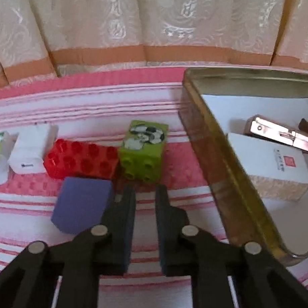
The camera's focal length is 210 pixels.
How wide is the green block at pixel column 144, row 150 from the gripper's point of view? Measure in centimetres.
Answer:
3 centimetres
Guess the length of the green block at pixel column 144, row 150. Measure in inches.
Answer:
2 inches
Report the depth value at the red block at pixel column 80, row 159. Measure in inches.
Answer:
6 inches
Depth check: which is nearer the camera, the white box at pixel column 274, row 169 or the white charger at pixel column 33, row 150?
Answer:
The white box
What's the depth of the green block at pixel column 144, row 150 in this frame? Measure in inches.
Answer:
6 inches
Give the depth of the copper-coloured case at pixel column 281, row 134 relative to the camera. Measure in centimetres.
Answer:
15 centimetres
